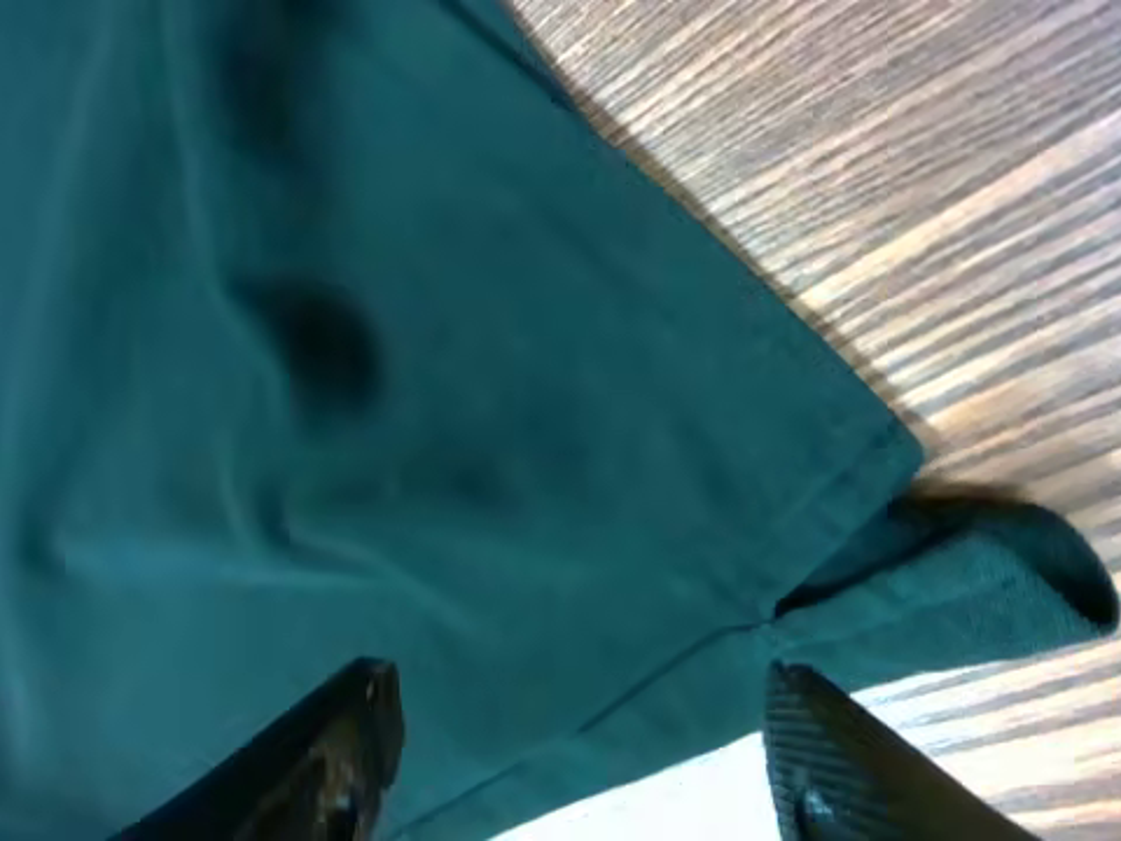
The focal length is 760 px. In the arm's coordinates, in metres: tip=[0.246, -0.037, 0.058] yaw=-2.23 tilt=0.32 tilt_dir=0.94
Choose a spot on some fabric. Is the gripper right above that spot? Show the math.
Fabric: pixel (325, 386)
Where the gripper would land: (690, 451)
Offset right in the image ≈ -0.087 m
Offset up in the image ≈ 0.002 m
Image right, in the arm's axes = (cos(yaw), sin(yaw)) = (cos(-2.23), sin(-2.23)) = (-0.612, -0.790)
Image up, in the arm's axes = (-sin(yaw), cos(yaw)) = (0.790, -0.612)
Move = offset right × image right + offset up × image up = -0.087 × (-0.612, -0.790) + 0.002 × (0.790, -0.612) = (0.055, 0.068) m
Goal = tip + move = (0.246, -0.037) + (0.055, 0.068) = (0.301, 0.031) m
Distance to move = √(0.055² + 0.068²) = 0.087 m
Lined up (within 0.02 m)? 0.087 ≥ 0.02, so no
